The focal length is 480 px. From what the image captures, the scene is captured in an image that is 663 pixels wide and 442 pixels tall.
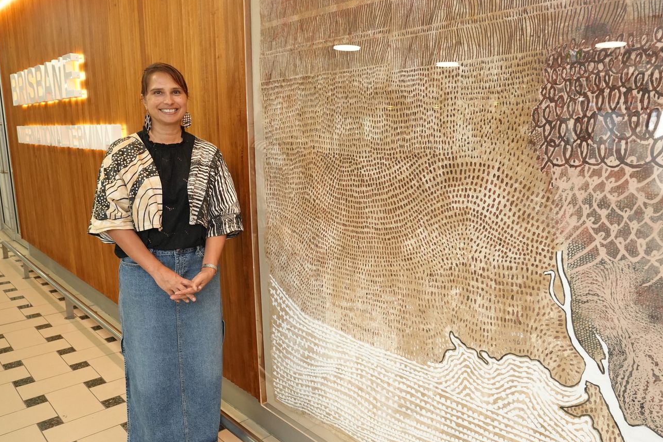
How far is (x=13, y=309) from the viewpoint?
211 inches

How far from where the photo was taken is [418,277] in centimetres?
178

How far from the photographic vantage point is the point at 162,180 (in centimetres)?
231

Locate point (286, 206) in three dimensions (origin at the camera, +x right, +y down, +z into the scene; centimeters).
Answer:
(-21, -7, 242)

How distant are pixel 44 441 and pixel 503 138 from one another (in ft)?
10.2

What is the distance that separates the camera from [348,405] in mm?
2200

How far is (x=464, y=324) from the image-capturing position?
5.35 feet

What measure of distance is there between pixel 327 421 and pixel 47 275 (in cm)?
410

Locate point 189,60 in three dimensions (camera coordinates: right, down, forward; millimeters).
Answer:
(-849, -985, 3088)

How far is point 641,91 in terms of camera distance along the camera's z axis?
3.72 ft

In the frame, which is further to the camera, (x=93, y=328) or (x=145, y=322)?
(x=93, y=328)

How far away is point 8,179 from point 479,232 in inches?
362

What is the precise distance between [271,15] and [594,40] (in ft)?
5.22

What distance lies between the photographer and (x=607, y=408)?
1.26 m

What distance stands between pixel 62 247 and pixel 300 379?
14.8 ft

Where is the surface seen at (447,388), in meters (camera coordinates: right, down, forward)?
(0.44, 0.63, 1.73)

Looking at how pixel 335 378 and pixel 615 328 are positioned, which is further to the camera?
pixel 335 378

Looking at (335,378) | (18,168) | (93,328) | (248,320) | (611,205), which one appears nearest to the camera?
(611,205)

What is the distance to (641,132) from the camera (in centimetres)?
113

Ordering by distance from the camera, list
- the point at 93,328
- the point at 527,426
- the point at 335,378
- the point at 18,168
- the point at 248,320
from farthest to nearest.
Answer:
the point at 18,168
the point at 93,328
the point at 248,320
the point at 335,378
the point at 527,426

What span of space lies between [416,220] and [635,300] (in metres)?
0.79

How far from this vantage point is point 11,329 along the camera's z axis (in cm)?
481

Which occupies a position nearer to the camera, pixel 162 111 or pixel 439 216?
pixel 439 216
